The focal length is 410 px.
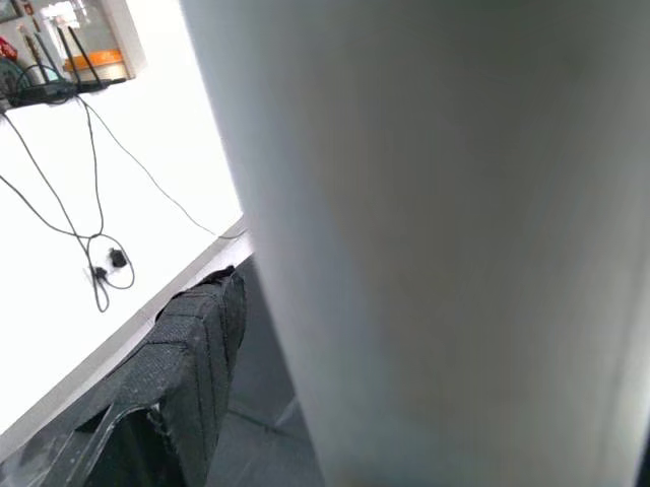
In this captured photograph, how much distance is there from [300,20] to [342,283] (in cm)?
4.0

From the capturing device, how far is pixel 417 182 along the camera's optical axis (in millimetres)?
49

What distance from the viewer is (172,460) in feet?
0.20

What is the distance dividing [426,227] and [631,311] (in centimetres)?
3.2

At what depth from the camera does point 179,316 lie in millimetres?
77

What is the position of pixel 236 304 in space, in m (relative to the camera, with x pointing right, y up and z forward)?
(-0.026, -0.019, 0.117)

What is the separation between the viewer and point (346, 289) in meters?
0.06

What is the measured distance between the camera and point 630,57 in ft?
0.14

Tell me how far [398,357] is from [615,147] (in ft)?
0.12

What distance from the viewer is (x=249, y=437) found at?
0.26 m

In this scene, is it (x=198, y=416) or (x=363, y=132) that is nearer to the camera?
(x=363, y=132)

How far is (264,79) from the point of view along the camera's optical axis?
2.66 inches

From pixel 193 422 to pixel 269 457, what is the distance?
200 mm

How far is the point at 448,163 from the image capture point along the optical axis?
48 millimetres

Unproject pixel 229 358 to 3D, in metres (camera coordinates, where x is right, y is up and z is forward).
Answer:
(-0.024, -0.030, 0.103)

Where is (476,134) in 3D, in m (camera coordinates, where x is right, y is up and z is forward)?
(0.017, 0.012, 0.046)

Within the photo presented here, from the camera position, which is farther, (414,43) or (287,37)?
(287,37)

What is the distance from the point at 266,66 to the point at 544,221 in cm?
4.9

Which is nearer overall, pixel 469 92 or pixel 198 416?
pixel 469 92

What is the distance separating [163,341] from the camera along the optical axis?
0.227ft

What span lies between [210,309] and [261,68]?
0.151ft
